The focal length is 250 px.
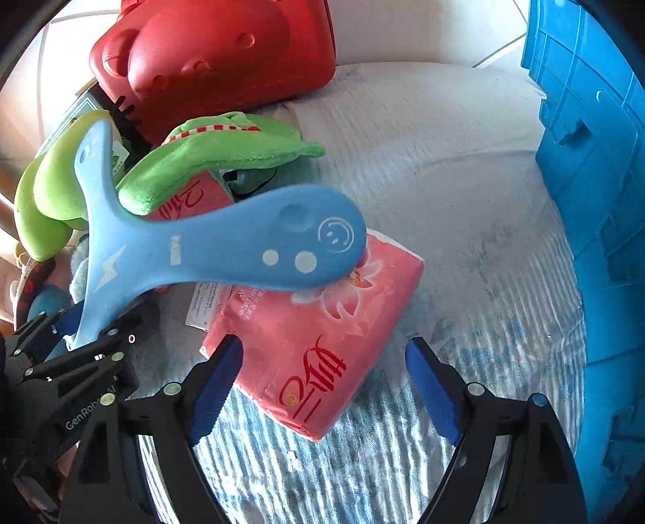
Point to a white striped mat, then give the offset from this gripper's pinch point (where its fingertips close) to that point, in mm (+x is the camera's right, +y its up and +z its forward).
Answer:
[464, 202], offset (124, 99, 57)

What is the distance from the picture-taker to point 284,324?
0.123m

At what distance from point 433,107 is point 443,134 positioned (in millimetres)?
60

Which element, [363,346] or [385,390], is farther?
[385,390]

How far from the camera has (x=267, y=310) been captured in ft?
0.418

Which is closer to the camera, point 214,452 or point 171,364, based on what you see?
point 214,452

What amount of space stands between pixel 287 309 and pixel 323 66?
11.19 inches

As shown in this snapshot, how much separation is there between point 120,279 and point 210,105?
241 mm

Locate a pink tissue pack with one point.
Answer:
(319,343)

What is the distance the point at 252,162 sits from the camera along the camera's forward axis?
0.471 feet

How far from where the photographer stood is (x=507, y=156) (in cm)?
19.7

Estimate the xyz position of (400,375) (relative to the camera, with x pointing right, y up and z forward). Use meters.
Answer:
(0.052, -0.069, 0.151)

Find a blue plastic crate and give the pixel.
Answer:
(597, 194)

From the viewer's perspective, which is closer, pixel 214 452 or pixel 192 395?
pixel 192 395

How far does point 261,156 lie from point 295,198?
0.060 meters

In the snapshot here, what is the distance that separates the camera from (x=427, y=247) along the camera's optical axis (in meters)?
0.178

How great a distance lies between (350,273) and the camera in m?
0.124

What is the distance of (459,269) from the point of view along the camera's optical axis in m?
0.168

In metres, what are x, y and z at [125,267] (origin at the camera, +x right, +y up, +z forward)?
(-0.104, 0.003, 0.102)

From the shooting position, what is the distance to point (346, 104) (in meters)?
0.258
